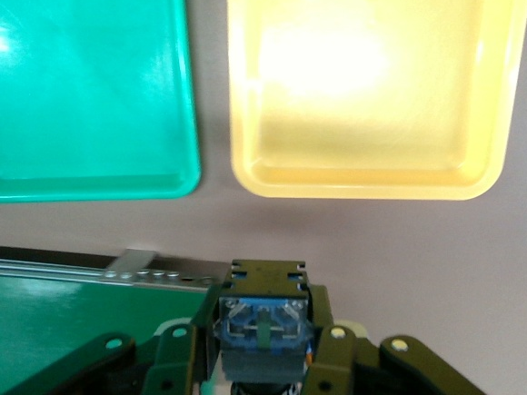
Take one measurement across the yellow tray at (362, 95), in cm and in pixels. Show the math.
True size ~ 26.9 cm
Edges: (230, 79), (516, 79)
Size in pixels = 516 - 230 = 286 px
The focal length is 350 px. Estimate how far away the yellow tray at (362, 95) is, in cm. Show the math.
Depth = focal length * true size / size in pixels = 350 * 26.9 / 286 = 32.9 cm
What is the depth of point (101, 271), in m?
0.349
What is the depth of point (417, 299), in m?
0.411
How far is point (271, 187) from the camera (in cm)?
35.4
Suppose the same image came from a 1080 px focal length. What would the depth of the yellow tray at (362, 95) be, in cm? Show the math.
Depth = focal length * true size / size in pixels = 1080 * 26.9 / 286 = 101.6 cm
